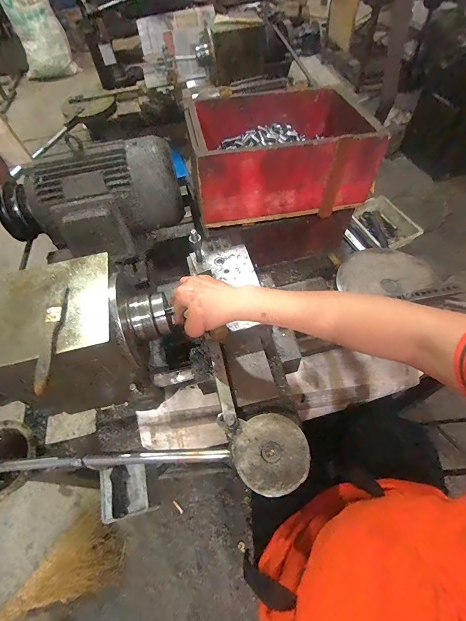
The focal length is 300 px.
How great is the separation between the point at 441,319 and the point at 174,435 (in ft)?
1.602

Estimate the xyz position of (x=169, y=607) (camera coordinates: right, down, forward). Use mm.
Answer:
(-210, 985, 1009)

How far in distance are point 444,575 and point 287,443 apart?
22.0 cm

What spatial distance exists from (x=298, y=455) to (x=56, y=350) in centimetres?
33.5

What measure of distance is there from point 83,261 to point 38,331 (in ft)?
0.394

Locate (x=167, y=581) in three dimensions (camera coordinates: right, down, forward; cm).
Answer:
(-22.6, 92.7, 104.2)

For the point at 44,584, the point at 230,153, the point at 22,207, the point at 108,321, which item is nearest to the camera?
the point at 108,321

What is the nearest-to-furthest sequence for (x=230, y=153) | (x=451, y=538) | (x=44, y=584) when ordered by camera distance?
(x=451, y=538)
(x=230, y=153)
(x=44, y=584)

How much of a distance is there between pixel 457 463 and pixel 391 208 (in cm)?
76.5

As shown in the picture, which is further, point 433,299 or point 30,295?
point 433,299

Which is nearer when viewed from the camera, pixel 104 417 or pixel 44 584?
pixel 104 417

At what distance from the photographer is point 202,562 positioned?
41.80 inches

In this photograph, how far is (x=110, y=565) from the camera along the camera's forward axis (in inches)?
41.36

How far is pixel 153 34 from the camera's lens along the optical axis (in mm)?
2146

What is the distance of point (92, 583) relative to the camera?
3.361 feet

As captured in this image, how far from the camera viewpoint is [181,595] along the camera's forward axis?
1020mm

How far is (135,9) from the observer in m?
2.057

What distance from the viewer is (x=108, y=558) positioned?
105.4 cm

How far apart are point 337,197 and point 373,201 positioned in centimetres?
29.9

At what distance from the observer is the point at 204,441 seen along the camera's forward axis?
600 millimetres

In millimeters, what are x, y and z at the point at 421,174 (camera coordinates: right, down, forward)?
(1431, -1033, 2310)

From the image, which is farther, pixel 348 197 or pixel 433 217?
pixel 433 217

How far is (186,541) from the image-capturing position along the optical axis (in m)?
1.096
